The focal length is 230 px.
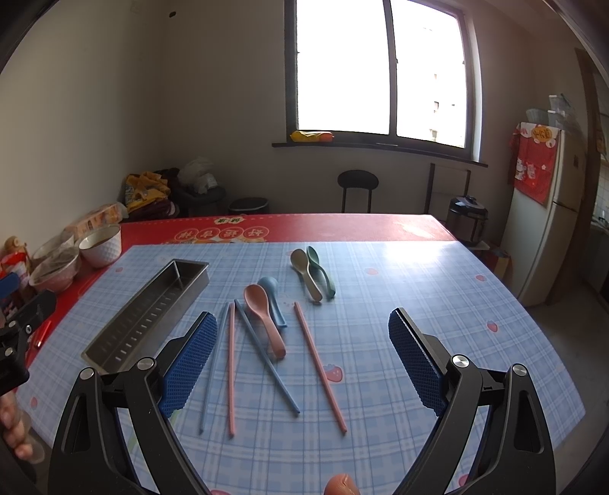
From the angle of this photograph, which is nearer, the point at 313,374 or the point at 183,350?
the point at 183,350

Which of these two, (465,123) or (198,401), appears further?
(465,123)

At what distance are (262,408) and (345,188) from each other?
1.31 meters

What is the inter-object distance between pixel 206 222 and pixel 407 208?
129.3cm

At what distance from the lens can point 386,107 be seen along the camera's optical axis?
1286 mm

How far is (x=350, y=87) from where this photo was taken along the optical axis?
1235 millimetres

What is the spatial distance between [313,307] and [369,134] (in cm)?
138.0

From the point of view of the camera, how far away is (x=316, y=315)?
0.36m

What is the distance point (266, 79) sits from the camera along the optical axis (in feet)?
3.65

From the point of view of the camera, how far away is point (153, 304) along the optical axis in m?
0.37

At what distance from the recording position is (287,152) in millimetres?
1326

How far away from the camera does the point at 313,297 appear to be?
39.1 centimetres

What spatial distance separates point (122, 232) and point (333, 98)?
4.594ft

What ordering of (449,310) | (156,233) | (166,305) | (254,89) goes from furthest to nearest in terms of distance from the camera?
(254,89) > (156,233) > (166,305) > (449,310)

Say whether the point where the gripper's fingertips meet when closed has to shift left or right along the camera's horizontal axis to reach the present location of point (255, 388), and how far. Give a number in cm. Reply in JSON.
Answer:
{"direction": "left", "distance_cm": 5.5}

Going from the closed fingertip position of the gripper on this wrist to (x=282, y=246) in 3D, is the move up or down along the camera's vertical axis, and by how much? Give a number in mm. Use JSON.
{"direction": "up", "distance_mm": 52}

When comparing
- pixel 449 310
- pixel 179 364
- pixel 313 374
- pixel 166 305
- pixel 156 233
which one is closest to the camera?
pixel 179 364

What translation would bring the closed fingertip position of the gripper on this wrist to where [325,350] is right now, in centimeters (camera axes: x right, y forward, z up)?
(3.3, 17.2, -9.6)

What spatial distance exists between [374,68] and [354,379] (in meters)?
1.70

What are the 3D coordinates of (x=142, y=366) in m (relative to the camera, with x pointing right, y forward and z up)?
(-0.057, 0.064, -0.041)

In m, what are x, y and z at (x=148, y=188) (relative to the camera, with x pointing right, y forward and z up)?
(-0.793, 1.008, 0.335)

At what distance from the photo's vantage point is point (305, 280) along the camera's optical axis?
0.42 metres

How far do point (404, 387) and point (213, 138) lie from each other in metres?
1.51

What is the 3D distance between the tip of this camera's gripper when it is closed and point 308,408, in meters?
0.17

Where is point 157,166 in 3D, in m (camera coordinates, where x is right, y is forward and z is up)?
(-0.929, 1.251, 0.562)

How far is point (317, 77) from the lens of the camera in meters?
1.20

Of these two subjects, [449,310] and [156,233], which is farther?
[156,233]
